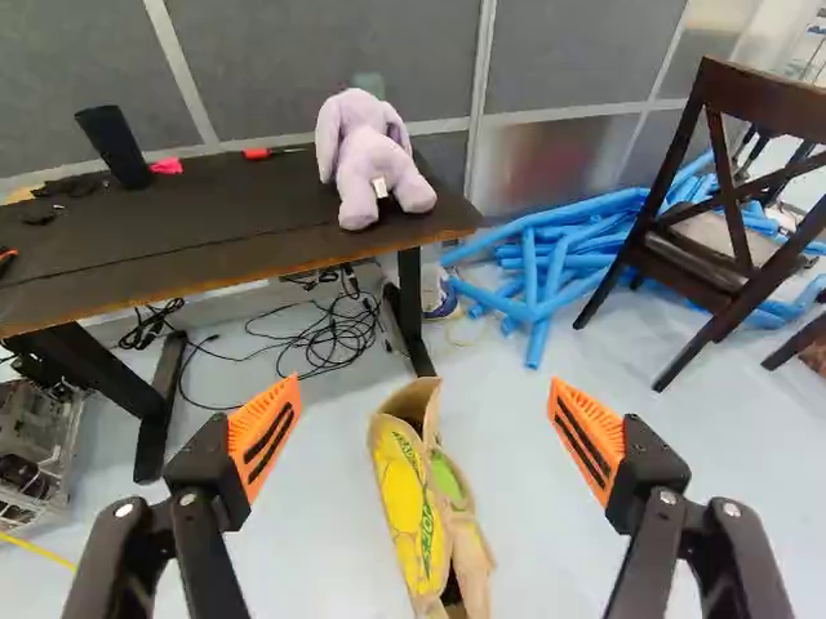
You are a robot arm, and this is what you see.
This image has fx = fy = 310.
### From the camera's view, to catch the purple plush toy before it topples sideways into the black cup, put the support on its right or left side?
Left

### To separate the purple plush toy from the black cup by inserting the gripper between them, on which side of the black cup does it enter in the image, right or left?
Right

